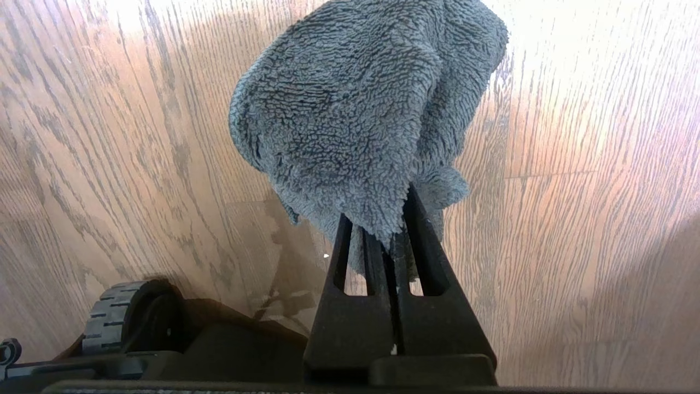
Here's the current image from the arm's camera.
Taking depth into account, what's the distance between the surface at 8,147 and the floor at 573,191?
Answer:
approximately 754 millimeters
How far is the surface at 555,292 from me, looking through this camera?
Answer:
approximately 537 millimeters
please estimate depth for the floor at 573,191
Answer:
approximately 473 millimeters
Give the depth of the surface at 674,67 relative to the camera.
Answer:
approximately 421 millimeters
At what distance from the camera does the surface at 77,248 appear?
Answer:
approximately 514 millimeters
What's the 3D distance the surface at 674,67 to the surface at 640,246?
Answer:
approximately 250 millimeters
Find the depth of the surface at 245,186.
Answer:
approximately 476 millimeters
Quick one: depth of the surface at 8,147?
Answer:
approximately 453 millimeters
